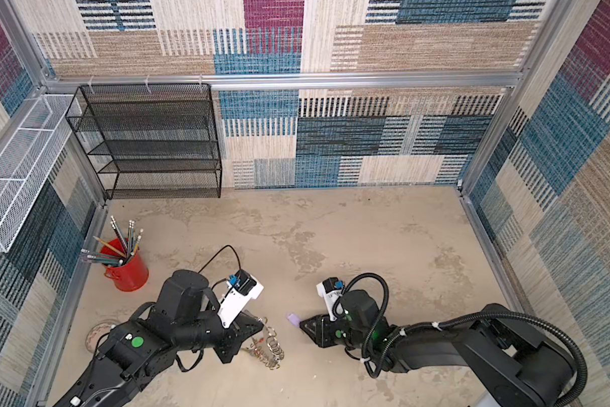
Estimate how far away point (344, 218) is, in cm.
116.8
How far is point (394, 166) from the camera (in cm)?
121.5
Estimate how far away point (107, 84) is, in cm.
93.6
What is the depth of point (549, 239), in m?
0.912
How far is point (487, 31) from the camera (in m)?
0.890
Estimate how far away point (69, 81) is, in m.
0.941
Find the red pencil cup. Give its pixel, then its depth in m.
(127, 267), 0.924 m
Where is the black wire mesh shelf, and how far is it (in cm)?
(161, 140), 111.5 cm
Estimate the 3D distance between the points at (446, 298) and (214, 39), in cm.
86.3
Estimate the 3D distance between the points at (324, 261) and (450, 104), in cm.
54.9
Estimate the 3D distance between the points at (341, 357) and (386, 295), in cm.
18.2
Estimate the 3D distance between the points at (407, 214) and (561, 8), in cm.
59.2
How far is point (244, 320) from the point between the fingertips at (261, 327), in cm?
7.3
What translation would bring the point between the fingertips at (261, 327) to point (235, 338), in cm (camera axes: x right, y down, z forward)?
-4.0, -0.9, -10.3
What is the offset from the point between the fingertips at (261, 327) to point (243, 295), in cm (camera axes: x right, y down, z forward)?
-2.9, -7.5, -9.0
